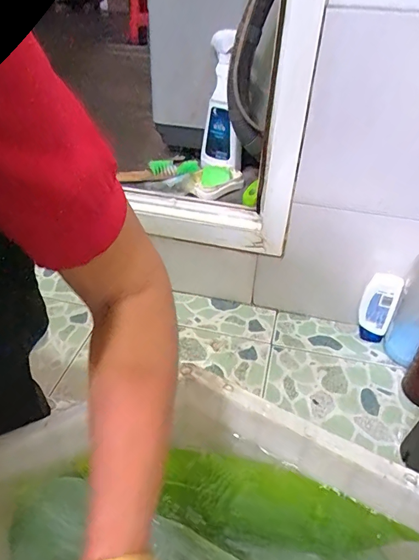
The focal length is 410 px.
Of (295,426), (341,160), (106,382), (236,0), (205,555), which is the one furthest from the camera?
(341,160)

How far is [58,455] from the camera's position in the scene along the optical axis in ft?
1.387

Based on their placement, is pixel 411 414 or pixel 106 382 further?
pixel 411 414

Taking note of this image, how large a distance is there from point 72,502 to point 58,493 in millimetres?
18

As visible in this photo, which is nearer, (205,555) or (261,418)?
(205,555)

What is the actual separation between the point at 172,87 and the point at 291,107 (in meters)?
0.376

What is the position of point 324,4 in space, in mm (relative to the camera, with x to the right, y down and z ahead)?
(138, -329, 486)

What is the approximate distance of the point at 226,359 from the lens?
2.164 ft

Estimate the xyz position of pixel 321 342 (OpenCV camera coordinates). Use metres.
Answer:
(0.190, 0.106, 0.691)

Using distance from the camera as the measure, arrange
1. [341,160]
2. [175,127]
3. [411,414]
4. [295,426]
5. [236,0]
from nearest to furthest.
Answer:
[295,426] < [411,414] < [236,0] < [341,160] < [175,127]

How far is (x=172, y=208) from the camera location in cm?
73.5

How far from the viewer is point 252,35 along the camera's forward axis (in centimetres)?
64.7

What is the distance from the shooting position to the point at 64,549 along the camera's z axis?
380 mm

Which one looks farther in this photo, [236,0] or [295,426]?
[236,0]

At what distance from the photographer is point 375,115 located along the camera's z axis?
631 mm

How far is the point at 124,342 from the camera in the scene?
280mm

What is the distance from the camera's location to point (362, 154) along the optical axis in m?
0.741

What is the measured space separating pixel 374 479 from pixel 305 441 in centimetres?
7.2

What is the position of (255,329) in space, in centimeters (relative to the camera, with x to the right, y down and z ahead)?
(8.2, 8.7, 71.8)

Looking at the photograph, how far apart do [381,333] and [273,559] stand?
41.3cm

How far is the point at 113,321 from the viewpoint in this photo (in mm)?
285

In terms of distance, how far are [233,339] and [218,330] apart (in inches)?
1.25

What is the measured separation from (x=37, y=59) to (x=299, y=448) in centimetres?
41.0
